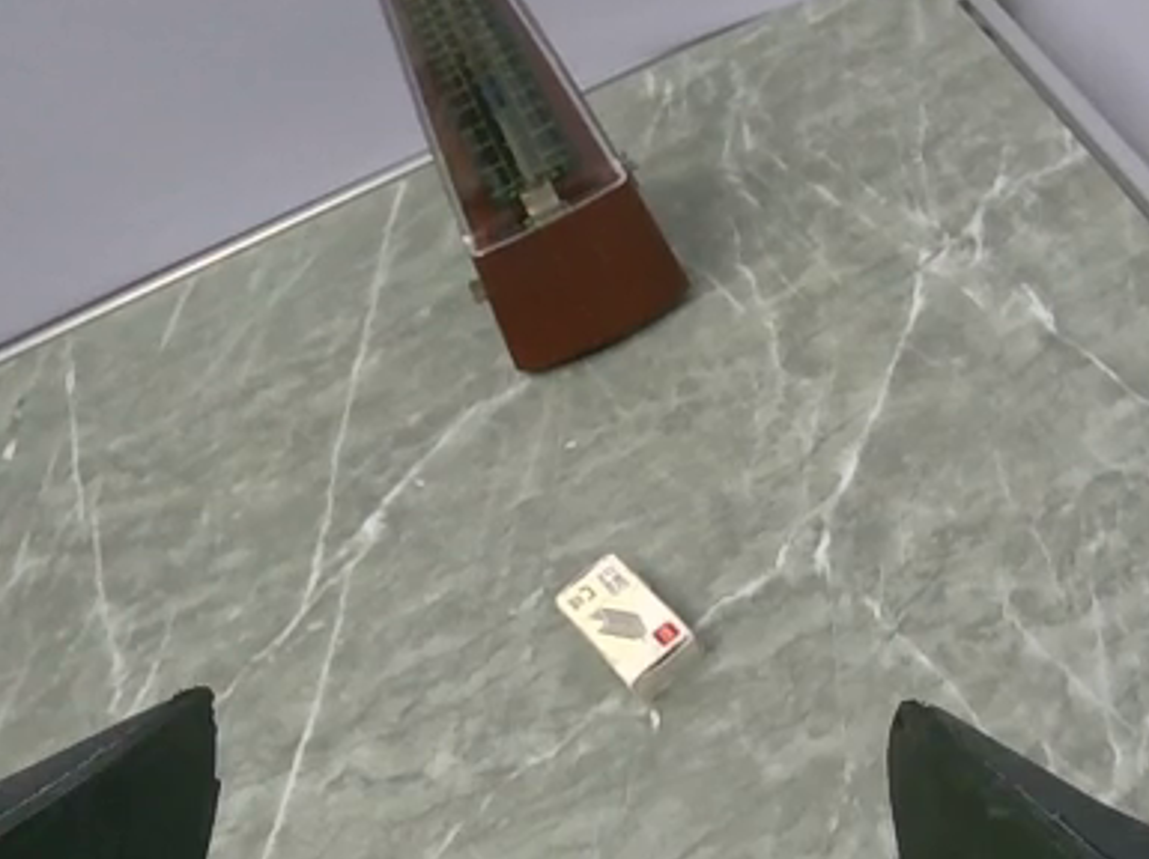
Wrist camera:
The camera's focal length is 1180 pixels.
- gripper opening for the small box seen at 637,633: 3.0 centimetres
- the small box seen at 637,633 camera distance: 44.5 centimetres
